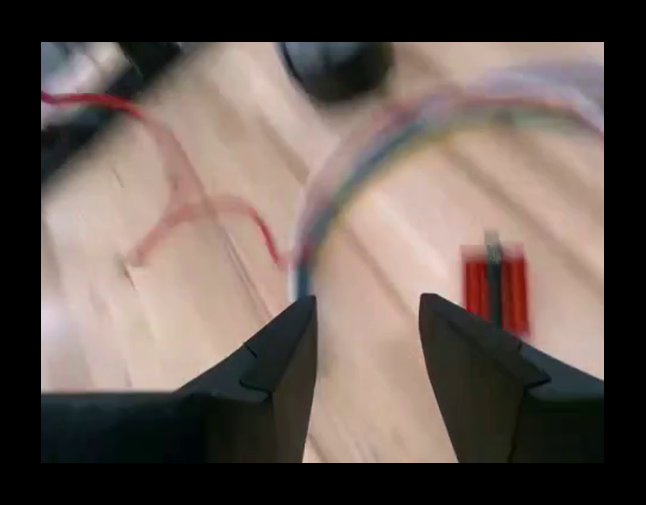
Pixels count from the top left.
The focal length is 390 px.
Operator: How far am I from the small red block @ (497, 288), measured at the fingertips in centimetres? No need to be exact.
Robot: 20 centimeters
